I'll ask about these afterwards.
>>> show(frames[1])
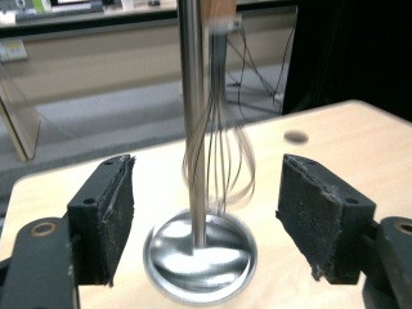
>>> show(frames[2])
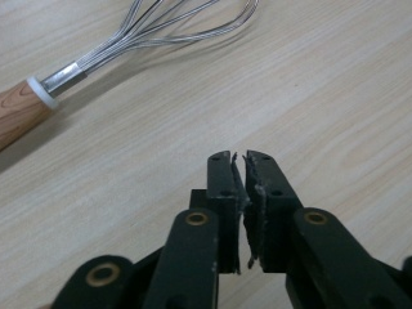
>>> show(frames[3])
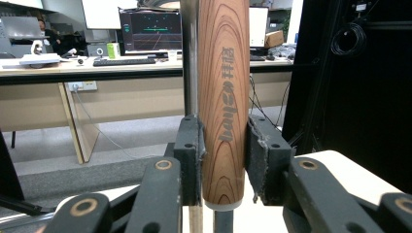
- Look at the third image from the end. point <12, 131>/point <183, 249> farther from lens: point <12, 131>
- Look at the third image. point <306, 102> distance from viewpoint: 1.49 m
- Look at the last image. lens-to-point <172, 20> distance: 1.75 m
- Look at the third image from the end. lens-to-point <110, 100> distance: 2.27 m
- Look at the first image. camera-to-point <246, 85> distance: 2.07 m
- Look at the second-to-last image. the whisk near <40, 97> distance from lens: 0.15 m
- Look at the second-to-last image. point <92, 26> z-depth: 0.18 m
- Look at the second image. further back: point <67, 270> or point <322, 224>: point <67, 270>
